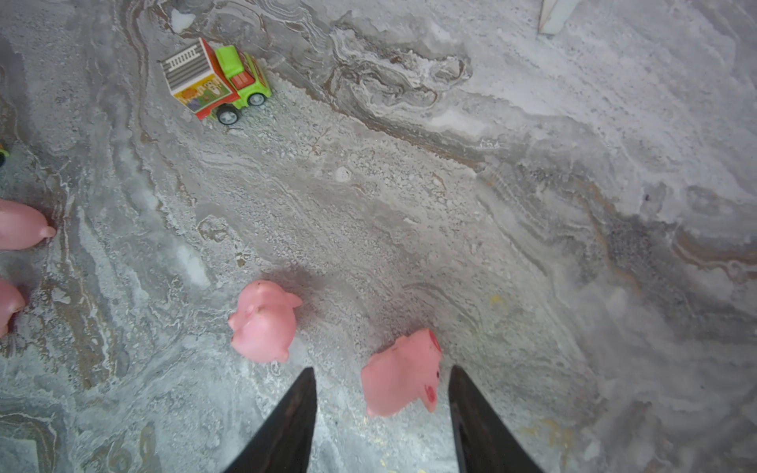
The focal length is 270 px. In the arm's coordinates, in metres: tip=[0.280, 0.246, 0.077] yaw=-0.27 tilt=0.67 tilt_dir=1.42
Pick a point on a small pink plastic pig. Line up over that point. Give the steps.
Small pink plastic pig: at (400, 371)
Spot straight below the gripper: (387, 356)
Offset right in the image ≈ 0.007 m
Offset up in the image ≈ -0.005 m
Image right, in the arm's axes = (cos(yaw), sin(yaw)) = (cos(-0.27), sin(-0.27)) = (0.964, -0.267)
Image up, in the arm's axes = (-sin(yaw), cos(yaw)) = (0.267, 0.964)
Move = offset right × image right + offset up × image up = 0.007 × (0.964, -0.267) + (-0.005) × (0.267, 0.964) = (0.005, -0.007) m
Goal = tip + move = (0.280, 0.246) + (0.005, -0.007) = (0.285, 0.239) m
Distance to move = √(0.005² + (-0.007)²) = 0.009 m
Lined up already (within 0.02 m)? 0.009 < 0.02, so yes
